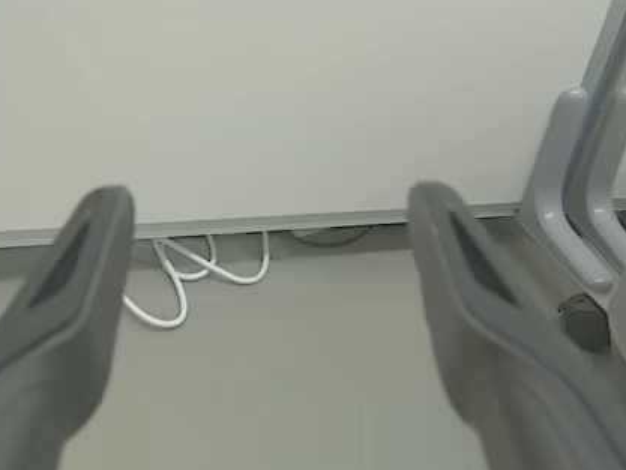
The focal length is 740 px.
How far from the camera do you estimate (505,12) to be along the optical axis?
0.753m

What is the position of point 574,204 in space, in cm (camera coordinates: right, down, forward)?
(33.8, -4.0, 95.8)

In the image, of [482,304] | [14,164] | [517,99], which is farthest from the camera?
[517,99]

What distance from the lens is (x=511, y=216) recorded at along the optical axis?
3.382ft

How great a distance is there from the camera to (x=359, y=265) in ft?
2.996

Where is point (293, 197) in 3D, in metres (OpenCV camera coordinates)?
(-0.021, -0.043, 0.822)

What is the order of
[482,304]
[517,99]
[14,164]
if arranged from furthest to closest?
[517,99], [14,164], [482,304]

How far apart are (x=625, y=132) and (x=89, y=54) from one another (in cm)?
64.4

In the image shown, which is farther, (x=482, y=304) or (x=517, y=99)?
(x=517, y=99)

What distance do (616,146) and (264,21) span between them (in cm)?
49.1

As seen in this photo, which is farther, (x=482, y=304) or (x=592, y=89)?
(x=592, y=89)

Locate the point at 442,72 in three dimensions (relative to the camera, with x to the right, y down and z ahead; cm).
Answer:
(13.9, -17.5, 77.8)

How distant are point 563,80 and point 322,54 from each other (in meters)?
0.299

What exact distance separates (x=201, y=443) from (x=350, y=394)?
0.157m

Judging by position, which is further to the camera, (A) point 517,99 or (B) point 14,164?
(A) point 517,99

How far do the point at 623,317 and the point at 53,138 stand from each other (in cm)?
55.7

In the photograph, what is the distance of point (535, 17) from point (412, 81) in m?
0.149

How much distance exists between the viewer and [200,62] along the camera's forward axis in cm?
68.8

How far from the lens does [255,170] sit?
2.577 feet

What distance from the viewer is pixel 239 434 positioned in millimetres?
690

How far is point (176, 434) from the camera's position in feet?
2.228

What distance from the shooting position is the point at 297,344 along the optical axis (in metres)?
0.790

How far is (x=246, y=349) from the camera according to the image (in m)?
0.775
